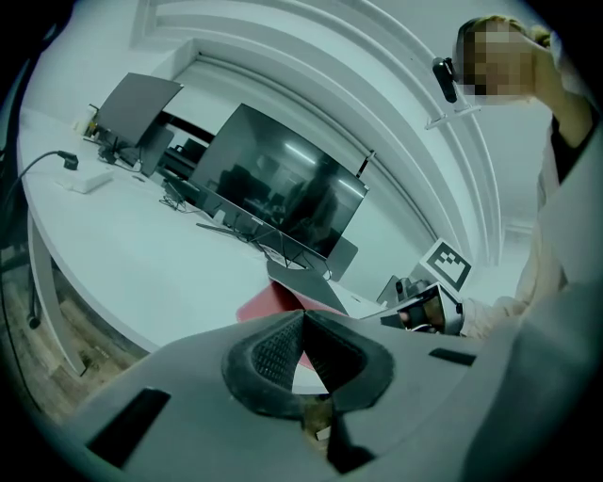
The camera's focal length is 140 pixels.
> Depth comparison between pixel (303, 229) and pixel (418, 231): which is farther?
pixel (418, 231)
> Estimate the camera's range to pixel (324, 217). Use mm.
538
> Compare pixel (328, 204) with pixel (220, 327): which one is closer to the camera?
pixel (220, 327)
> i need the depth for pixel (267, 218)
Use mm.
499
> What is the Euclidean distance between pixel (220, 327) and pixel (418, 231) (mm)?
1814
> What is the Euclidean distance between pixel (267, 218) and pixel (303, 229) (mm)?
140
